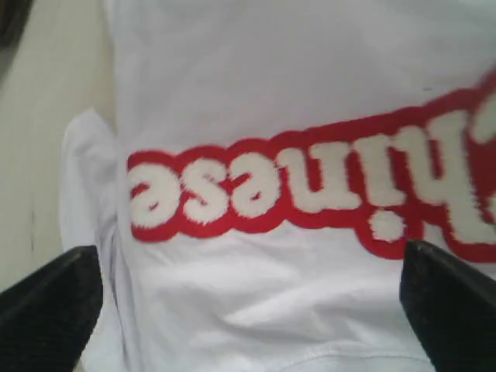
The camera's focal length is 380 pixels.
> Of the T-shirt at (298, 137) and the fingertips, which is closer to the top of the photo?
The T-shirt at (298, 137) is nearer the top of the photo than the fingertips.
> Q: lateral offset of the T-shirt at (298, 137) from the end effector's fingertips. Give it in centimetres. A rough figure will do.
3 cm to the right or so.
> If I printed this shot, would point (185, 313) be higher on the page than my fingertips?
No.
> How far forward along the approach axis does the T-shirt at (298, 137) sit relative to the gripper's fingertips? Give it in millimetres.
148 mm more.
